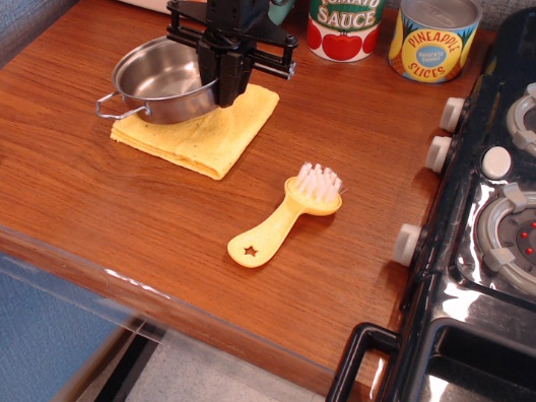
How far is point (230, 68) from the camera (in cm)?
43.5
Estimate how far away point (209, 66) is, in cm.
44.4
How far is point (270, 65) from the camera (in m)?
0.428
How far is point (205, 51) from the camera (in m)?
0.438
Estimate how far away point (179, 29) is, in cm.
45.4
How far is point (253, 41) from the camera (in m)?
0.432
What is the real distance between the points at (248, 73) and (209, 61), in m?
0.035
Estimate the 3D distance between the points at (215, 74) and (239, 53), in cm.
3.7
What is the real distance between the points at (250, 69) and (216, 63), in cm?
2.6
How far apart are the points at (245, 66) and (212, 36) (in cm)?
3.2
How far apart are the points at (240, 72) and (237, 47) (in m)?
0.018
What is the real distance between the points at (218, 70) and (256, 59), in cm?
3.9
